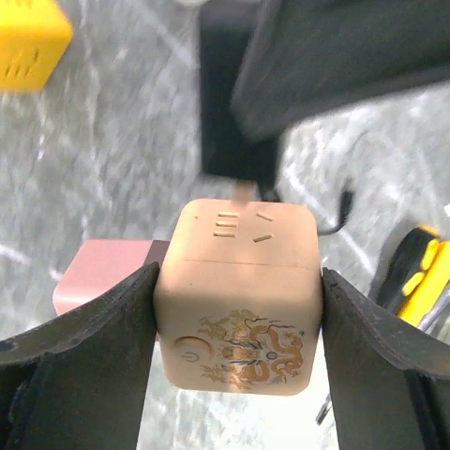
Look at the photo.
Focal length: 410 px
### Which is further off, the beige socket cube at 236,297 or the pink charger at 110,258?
the pink charger

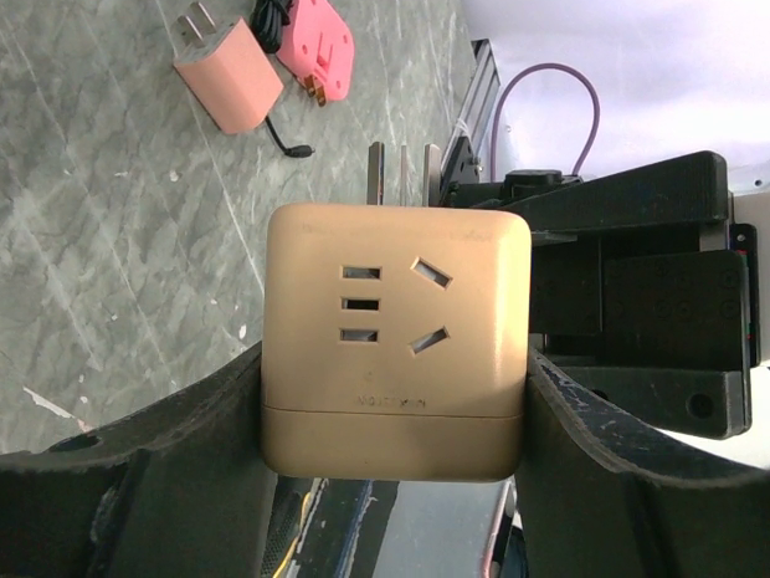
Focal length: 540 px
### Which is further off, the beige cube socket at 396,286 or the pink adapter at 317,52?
the pink adapter

